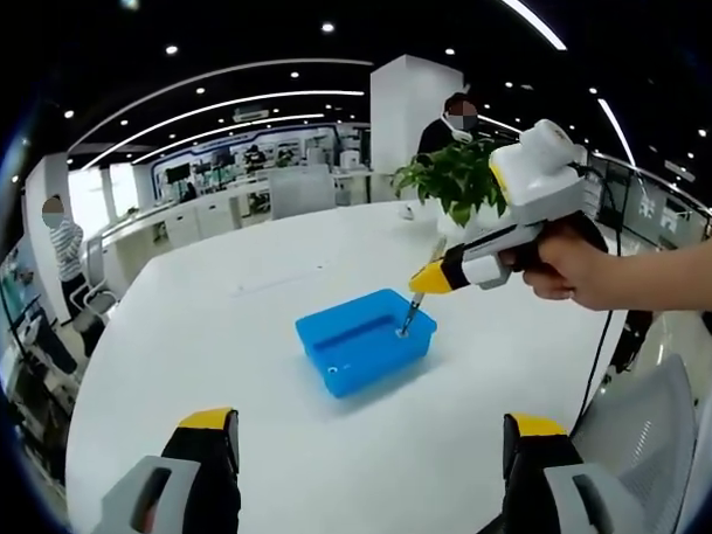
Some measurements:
With the potted plant @ (454, 179) set to zero depth, pixel (191, 132) sits at 125.8 inches.
Judging by eye, pixel (365, 198) is 147.7 inches from the camera.
Seen from the camera, of pixel (546, 234) and pixel (316, 217) the further one is pixel (316, 217).
Pixel (346, 439) appears at a camera distance of 8.9 inches.
The depth of pixel (398, 427) is 9.3 inches.
The real-world distance between the potted plant @ (454, 179) and pixel (374, 316) is approximately 17.5 inches.
From the lens, pixel (374, 316) is about 15.8 inches away.
